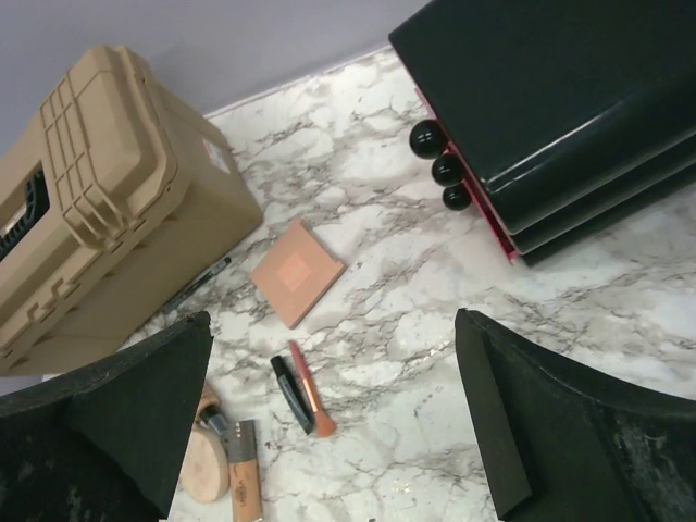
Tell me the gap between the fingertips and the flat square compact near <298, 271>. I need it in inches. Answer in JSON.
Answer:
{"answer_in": 15.4}
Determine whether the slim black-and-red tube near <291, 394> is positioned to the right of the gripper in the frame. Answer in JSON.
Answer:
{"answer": false}
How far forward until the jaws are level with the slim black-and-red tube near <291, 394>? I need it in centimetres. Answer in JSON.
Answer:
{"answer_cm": 12.4}
